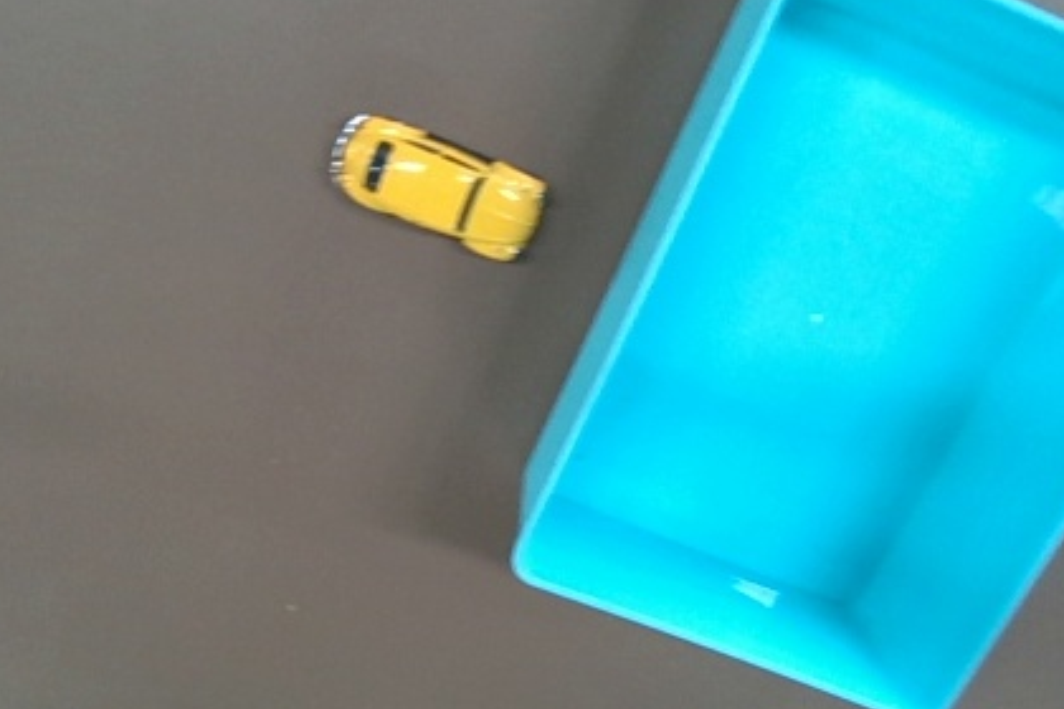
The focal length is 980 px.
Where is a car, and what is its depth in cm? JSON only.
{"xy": [437, 188], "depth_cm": 48.7}
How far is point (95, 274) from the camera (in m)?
0.543
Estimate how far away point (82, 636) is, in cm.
61.3
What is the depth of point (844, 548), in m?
0.575
